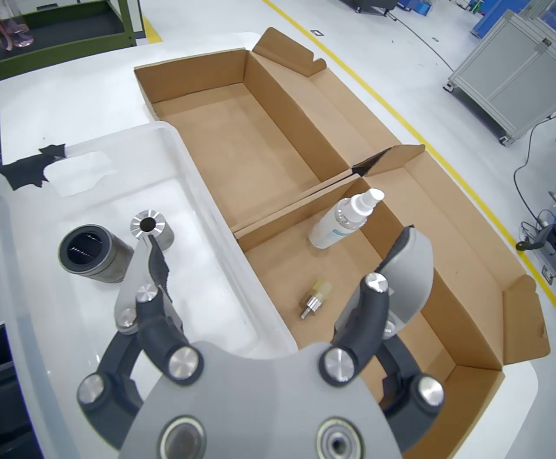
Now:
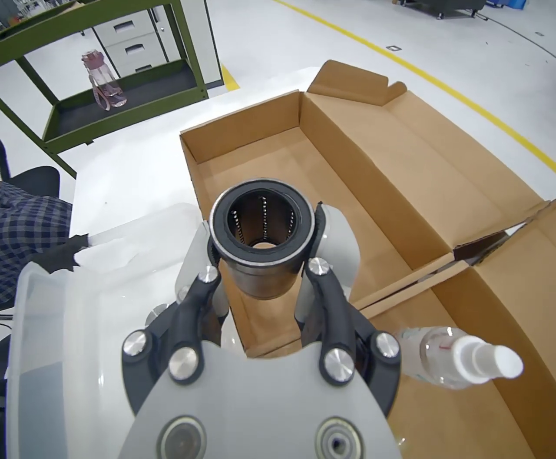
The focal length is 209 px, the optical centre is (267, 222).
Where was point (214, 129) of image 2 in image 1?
[167, 71]
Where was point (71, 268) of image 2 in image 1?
[39, 184]
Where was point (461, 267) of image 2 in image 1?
[356, 176]
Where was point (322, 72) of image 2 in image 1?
[264, 36]
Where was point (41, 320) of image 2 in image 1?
out of view
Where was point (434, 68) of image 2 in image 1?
[349, 58]
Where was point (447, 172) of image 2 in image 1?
[351, 131]
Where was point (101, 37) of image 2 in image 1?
out of view
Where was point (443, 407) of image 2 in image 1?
[351, 267]
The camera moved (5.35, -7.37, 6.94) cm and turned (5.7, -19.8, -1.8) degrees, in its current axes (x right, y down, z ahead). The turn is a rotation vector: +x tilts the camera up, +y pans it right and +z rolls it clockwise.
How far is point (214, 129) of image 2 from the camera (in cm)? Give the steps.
Same point in image 1: (167, 71)
Lens distortion: too large to triangulate
Depth by eye ~ 33.1 cm
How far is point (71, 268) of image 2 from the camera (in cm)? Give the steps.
Same point in image 1: (39, 184)
Lens distortion: too large to triangulate
Depth by eye ~ 22.1 cm
